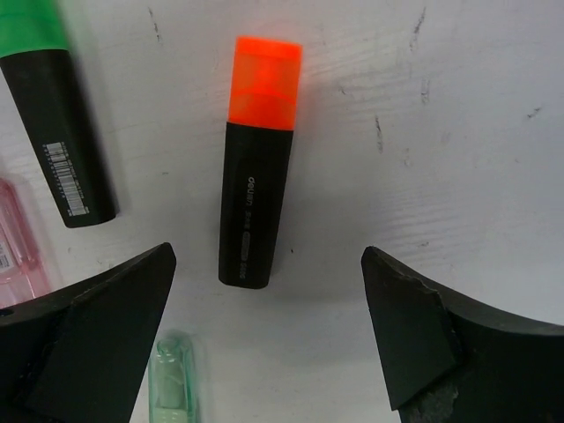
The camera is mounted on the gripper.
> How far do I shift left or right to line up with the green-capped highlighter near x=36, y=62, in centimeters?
For the green-capped highlighter near x=36, y=62: 9 cm to the left.
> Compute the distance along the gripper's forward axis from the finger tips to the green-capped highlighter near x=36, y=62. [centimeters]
Something like 5 cm.
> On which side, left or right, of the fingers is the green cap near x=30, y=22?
My answer: left.
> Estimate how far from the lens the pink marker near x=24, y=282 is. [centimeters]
Roughly 17 cm from the viewpoint.
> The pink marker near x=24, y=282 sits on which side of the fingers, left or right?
Hmm, left.
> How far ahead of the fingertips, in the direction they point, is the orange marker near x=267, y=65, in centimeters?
That'd be 4 cm.
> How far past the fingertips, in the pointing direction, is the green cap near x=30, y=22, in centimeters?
About 6 cm, forward only.
